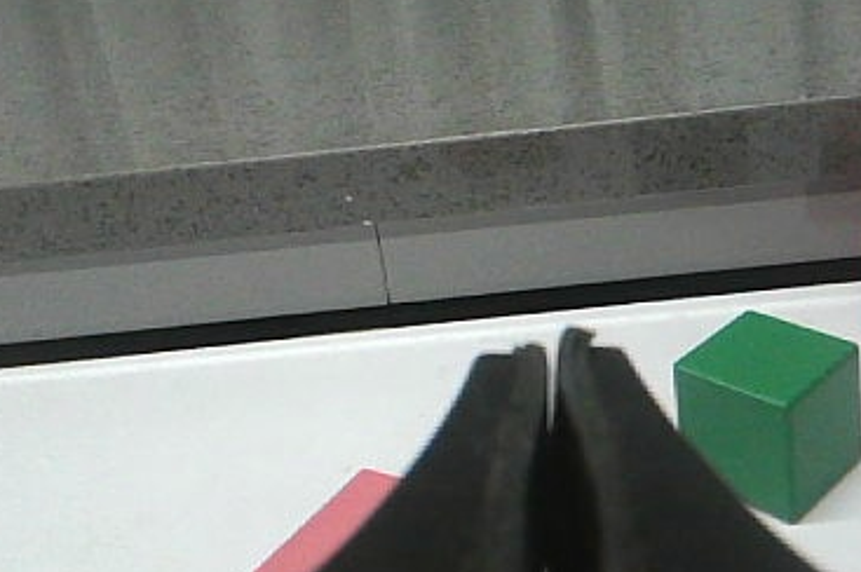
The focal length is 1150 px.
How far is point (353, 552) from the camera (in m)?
0.077
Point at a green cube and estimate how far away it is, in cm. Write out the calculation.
Pixel: (768, 387)
Edge pixels: (712, 335), (846, 469)
Apparent size = √((846 − 712)² + (469 − 335)²) = 190 px
Real size ≈ 6.7 cm
Depth = focal length × real size ÷ apparent size = 1150 × 6.7 ÷ 190 = 40.6 cm
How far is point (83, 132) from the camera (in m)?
0.610
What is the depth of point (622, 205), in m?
0.550
